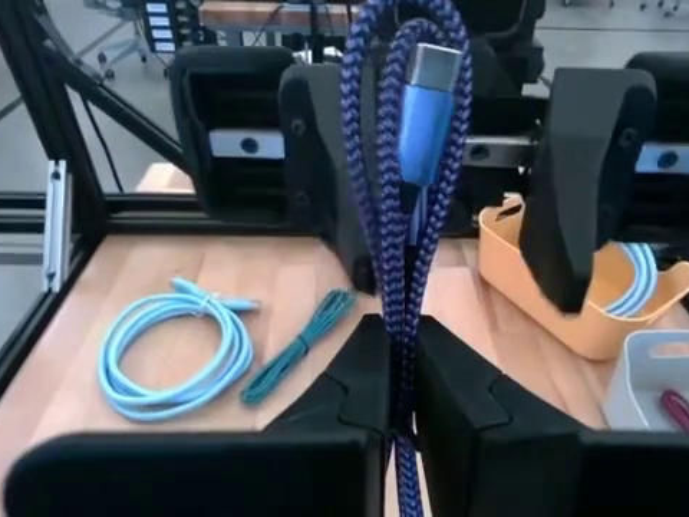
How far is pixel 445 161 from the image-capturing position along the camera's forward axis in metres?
0.08

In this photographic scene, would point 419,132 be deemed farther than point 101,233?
No

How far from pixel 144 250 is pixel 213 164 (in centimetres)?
47.0

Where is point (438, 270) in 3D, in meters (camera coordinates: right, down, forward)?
(0.116, 0.015, 0.574)

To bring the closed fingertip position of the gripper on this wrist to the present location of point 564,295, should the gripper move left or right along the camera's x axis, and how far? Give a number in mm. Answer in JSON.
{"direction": "right", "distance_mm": 34}

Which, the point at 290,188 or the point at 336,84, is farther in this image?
the point at 290,188

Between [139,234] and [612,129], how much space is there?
0.60 metres

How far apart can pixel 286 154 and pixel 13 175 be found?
107.31 inches

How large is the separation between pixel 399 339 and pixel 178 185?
67.1 cm

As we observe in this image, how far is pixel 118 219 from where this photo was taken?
620mm

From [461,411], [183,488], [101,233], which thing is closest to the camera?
[183,488]

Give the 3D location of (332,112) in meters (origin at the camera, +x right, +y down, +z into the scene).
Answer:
(-0.003, -0.043, 0.138)

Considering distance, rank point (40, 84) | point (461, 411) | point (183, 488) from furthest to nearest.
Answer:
point (40, 84) → point (461, 411) → point (183, 488)

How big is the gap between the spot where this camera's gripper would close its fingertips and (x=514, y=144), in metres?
0.08

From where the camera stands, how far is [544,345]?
0.48 m

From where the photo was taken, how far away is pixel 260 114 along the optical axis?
0.542 ft

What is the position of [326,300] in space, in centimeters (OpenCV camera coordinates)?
(-1.9, 4.6, 51.7)

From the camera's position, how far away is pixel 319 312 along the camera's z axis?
50.2cm

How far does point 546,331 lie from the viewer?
49.8cm

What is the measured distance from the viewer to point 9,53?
0.47 m

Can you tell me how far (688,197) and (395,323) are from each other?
138 millimetres

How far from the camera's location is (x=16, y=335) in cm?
47.8

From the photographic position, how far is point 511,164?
0.519ft

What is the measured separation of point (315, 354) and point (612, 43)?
4.72 m

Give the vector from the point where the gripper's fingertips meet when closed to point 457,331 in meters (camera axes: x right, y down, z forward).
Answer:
(0.108, 0.060, 0.389)

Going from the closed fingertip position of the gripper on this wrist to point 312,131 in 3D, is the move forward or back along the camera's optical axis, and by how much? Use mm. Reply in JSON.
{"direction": "forward", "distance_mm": 36}

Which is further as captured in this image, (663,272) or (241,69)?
(663,272)
